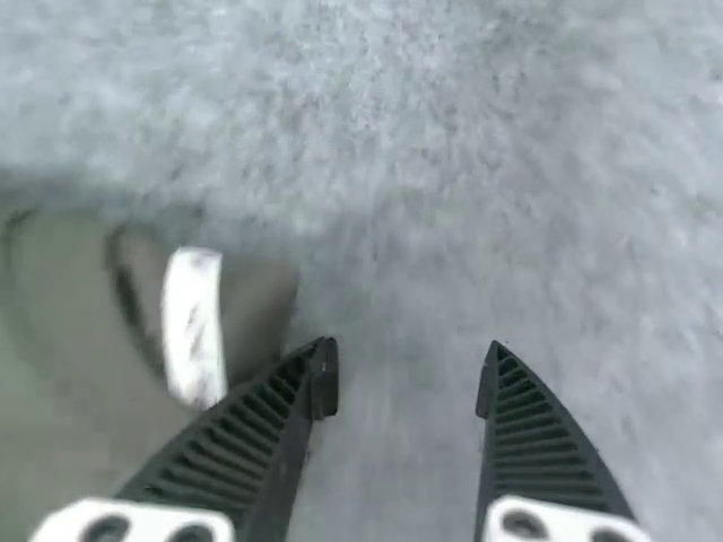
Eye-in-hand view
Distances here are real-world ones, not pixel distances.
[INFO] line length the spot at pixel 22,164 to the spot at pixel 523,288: 133 mm.
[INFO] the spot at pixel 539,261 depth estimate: 147 mm.
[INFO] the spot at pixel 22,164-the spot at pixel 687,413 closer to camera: The spot at pixel 22,164.
